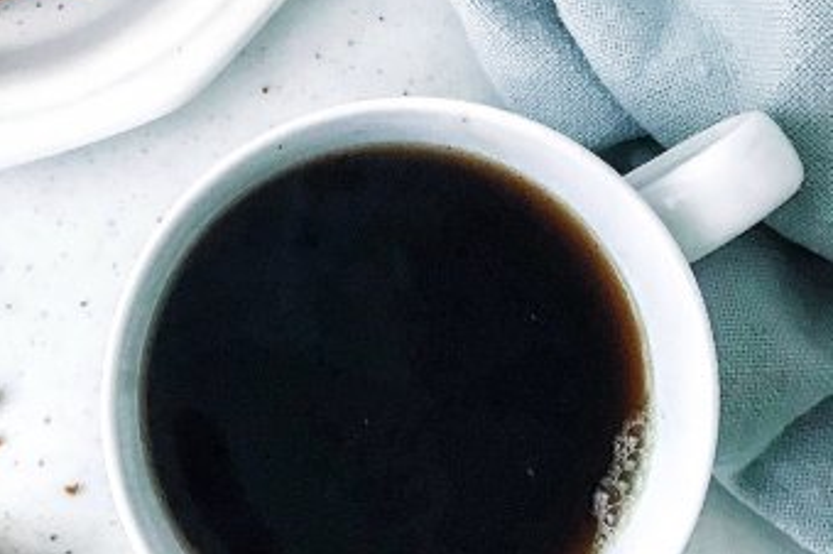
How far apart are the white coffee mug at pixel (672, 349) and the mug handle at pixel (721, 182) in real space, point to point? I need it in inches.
Approximately 1.1 inches.
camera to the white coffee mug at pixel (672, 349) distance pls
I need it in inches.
Approximately 15.7 inches.
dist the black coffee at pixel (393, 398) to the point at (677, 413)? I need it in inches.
Approximately 1.7 inches.
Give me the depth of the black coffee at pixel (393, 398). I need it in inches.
Approximately 16.1 inches.
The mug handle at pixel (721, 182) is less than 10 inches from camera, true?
No.
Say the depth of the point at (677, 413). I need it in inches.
Approximately 15.8 inches.
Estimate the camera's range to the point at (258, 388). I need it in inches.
Approximately 16.1 inches.
